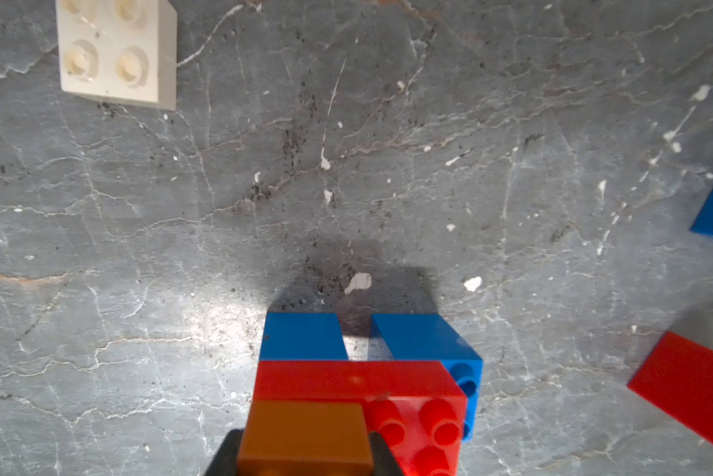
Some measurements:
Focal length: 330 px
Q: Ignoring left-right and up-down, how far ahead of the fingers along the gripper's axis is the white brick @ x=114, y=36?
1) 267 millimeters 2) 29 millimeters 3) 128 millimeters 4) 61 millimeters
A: 4
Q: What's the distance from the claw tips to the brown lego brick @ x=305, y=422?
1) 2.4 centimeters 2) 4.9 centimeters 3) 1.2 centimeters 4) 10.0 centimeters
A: 3
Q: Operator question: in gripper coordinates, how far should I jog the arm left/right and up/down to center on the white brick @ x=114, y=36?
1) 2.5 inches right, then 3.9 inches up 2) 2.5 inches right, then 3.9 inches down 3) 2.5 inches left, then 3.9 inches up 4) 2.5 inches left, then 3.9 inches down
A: 3
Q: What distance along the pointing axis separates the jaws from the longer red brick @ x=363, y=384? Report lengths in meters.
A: 0.016 meters
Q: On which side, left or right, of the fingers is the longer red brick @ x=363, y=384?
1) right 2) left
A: 1
